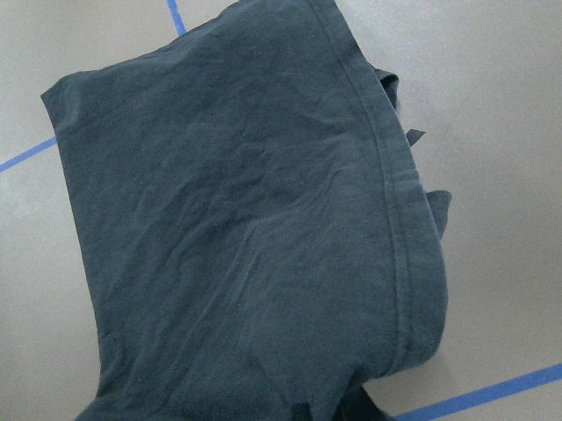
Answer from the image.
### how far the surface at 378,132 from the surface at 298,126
78 mm.

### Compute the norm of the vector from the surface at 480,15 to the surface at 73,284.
484 mm.

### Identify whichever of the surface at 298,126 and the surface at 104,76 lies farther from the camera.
The surface at 104,76.

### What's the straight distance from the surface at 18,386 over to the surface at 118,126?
293 mm.

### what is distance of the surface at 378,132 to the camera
366 mm.

